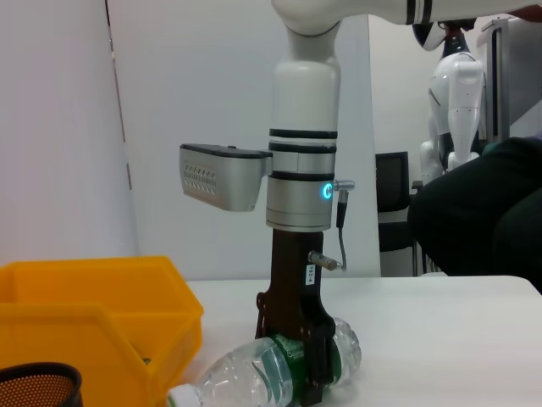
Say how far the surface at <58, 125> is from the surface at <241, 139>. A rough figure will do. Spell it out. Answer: Twenty-six centimetres
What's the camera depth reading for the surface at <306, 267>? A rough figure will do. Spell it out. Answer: Forty-two centimetres
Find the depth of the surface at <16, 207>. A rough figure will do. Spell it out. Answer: Fifty-nine centimetres
